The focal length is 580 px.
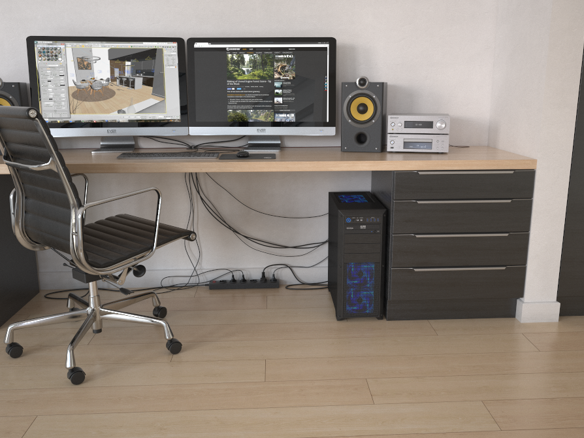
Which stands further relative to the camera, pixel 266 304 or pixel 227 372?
pixel 266 304

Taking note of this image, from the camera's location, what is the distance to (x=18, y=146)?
2.19 meters

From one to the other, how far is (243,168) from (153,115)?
0.66 m

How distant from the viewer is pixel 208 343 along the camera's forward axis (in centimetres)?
246

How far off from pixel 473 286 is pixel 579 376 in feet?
1.98

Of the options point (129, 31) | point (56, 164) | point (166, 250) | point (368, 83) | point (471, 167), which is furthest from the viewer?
point (166, 250)

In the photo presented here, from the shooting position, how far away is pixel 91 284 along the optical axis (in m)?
2.38

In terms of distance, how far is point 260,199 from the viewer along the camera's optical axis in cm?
308

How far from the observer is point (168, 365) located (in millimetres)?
2265

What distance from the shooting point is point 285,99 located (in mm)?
2812

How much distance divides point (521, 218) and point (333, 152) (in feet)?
2.97

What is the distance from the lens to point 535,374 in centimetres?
215

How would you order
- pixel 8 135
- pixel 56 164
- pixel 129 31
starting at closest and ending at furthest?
pixel 56 164 < pixel 8 135 < pixel 129 31

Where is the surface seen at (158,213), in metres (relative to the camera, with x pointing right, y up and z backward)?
(-0.51, 0.02, -2.24)

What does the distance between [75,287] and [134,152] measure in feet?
2.84

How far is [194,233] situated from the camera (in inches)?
95.1

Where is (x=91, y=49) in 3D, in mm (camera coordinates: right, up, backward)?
(-941, 794, -2756)

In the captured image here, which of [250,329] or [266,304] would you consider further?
[266,304]

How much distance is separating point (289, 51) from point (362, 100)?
419mm

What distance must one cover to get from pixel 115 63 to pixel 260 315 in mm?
1377

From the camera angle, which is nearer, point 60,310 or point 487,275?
point 487,275

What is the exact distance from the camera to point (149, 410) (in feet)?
6.41

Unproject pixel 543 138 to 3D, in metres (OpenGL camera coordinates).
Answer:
(1.08, 0.35, -2.46)
